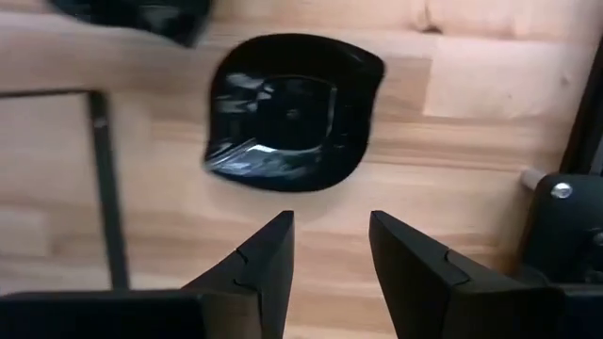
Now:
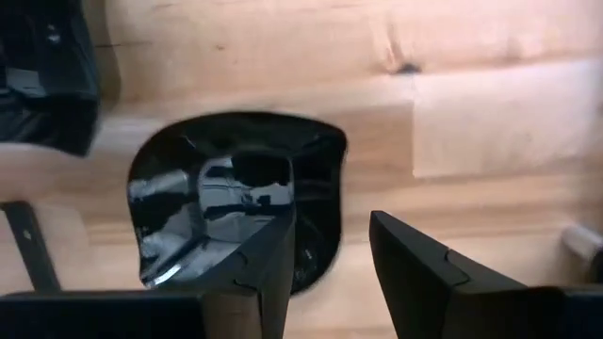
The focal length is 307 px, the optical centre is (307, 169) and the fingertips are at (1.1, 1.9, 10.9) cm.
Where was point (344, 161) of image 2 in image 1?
[378, 91]
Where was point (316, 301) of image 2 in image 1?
[332, 205]
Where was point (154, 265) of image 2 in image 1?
[219, 148]
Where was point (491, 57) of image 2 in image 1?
[493, 30]
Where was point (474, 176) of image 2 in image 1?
[466, 121]
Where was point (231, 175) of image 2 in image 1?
[286, 92]
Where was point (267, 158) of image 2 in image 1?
[316, 83]
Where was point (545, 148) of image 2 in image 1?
[520, 106]
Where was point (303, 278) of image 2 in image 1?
[325, 180]
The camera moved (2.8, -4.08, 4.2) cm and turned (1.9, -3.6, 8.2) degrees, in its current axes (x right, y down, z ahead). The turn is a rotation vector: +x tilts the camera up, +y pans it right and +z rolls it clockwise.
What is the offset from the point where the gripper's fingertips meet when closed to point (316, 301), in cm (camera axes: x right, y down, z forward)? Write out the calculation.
In image 1: (332, 205)
Lens distortion: small
With the camera's turn undone = (332, 205) rotated by (-1.9, 3.6, -8.2) degrees = (357, 210)
Disparity in y = 210 - 301 = -91 px
Pixels from centre = 210 - 169 = 41 px
Depth = (focal length * move down - pixels from centre * move ahead) / disparity = (307 * (-4.08) - 41 * 4.2) / (-91) = (-1252.56 - 172.2) / (-91) = -1424.76 / (-91) = 15.7 cm
Right of the camera = (x - centre x) * depth / focal length = (316 - 307) * 15.7 / 307 = 0.5 cm
Down from the camera = (y - centre y) * depth / focal length = (301 - 169) * 15.7 / 307 = 6.8 cm
Offset = (right, down, depth) - fingertips = (0.5, 6.8, 15.7) - (1.1, 1.9, 10.9) = (-0.6, 4.9, 4.8) cm
Between the fingers? no
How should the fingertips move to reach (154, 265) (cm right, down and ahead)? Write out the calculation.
In image 1: (219, 148)
Lens distortion: small
With the camera's turn undone = (219, 148) rotated by (-1.9, 3.6, -8.2) degrees = (238, 170)
Disparity in y = 170 - 265 = -95 px
Pixels from centre = 170 - 169 = 1 px
Depth = (focal length * move down - pixels from centre * move ahead) / disparity = (307 * (-4.08) - 1 * 4.2) / (-95) = (-1252.56 - 4.2) / (-95) = -1256.76 / (-95) = 13.2 cm
Right of the camera = (x - centre x) * depth / focal length = (154 - 307) * 13.2 / 307 = -6.6 cm
Down from the camera = (y - centre y) * depth / focal length = (265 - 169) * 13.2 / 307 = 4.1 cm
Offset = (right, down, depth) - fingertips = (-6.6, 4.1, 13.2) - (1.1, 1.9, 10.9) = (-7.7, 2.2, 2.3) cm
Between the fingers? no
